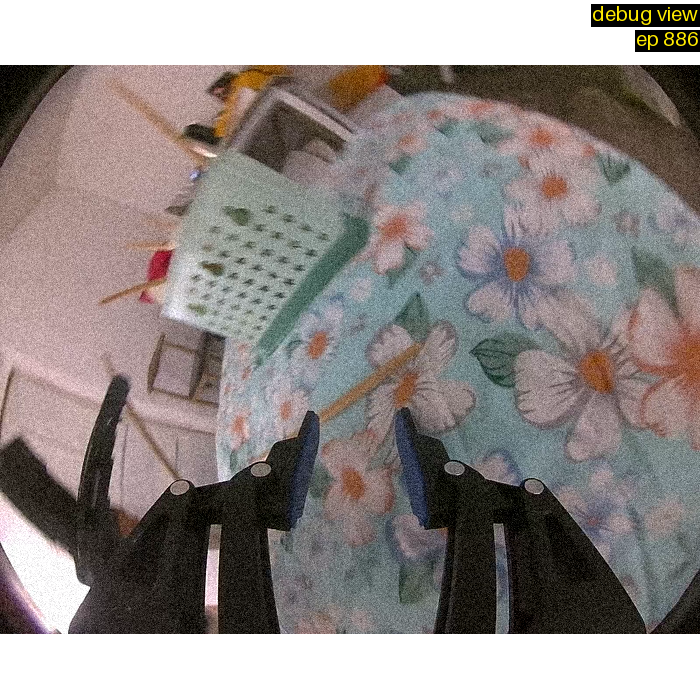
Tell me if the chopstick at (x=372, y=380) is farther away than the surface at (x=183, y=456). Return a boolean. False
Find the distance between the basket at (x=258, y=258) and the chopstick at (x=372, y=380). 5.5in
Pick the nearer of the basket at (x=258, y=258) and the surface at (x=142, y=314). The basket at (x=258, y=258)
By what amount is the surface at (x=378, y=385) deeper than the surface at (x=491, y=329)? 1.4in
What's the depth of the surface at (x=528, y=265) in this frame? 4.0in
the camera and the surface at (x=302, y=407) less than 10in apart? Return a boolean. True
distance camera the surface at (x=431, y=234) 5.9in
